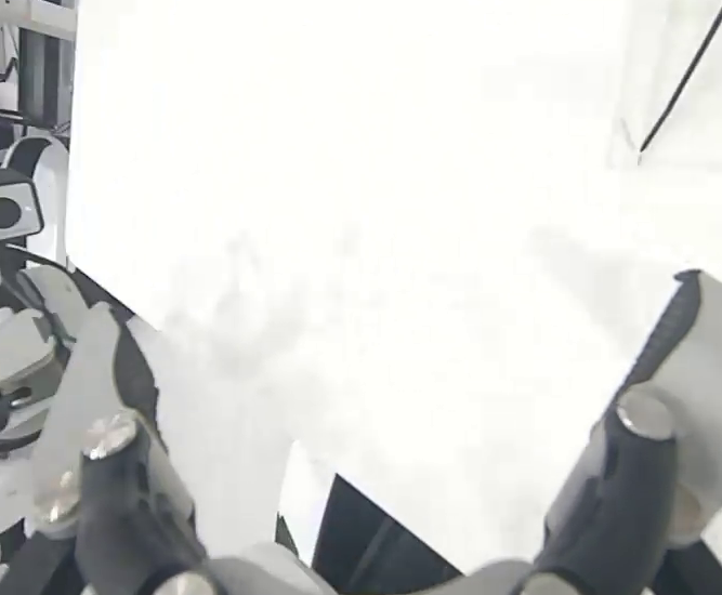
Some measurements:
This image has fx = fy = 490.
Q1. closer to camera: the point at (x=480, y=384) or the point at (x=647, y=320)?
A1. the point at (x=647, y=320)

Q2. Distance of the point at (x=355, y=228) from the lens? I need it in millimeters.
A2. 331 mm

Q3. What's the camera depth reading for the point at (x=286, y=312)? I need it in millimeters.
A3. 392 mm

Q4. what's the real distance the point at (x=641, y=0) to the point at (x=355, y=228)
I need it in millimeters.
A4. 204 mm

